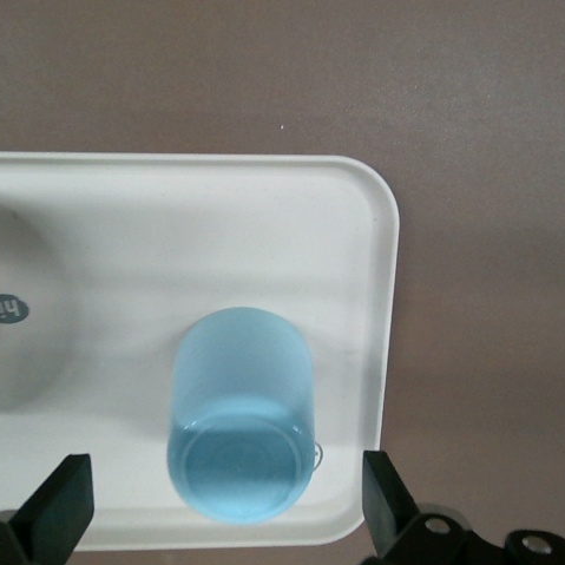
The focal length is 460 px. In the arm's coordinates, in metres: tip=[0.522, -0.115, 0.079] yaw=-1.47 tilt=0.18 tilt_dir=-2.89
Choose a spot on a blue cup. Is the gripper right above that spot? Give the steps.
Blue cup: at (241, 414)
Where the gripper would land: (229, 461)
Offset right in the image ≈ 0.005 m
Offset up in the image ≈ 0.018 m
Image right, in the arm's axes = (cos(yaw), sin(yaw)) = (cos(-1.47), sin(-1.47)) = (0.101, -0.995)
Image up, in the arm's axes = (-sin(yaw), cos(yaw)) = (0.995, 0.101)
Move = offset right × image right + offset up × image up = 0.005 × (0.101, -0.995) + 0.018 × (0.995, 0.101) = (0.018, -0.003) m
New position = tip + move = (0.522, -0.115) + (0.018, -0.003) = (0.540, -0.118) m
Distance to move = √(0.018² + (-0.003)²) = 0.018 m
Lined up (within 0.02 m)? 0.018 < 0.02, so yes
